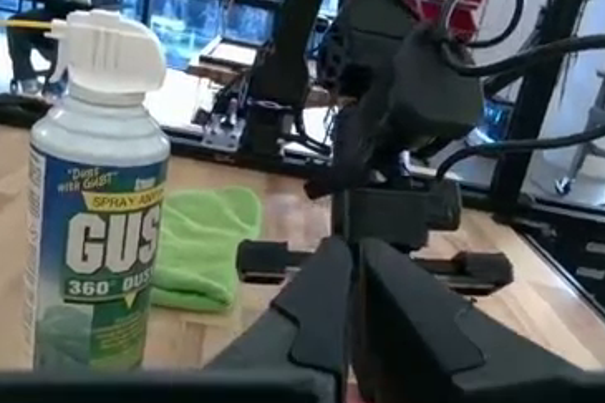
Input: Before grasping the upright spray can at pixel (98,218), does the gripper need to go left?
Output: yes
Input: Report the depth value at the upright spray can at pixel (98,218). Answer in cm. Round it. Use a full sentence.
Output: In this image, the depth of the upright spray can at pixel (98,218) is roughly 21 centimeters.
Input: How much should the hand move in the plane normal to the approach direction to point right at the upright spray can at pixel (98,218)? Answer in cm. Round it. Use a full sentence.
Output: The alignment correction needed for the upright spray can at pixel (98,218) in gripper coordinates is 9 centimeters left and 3 centimeters down.
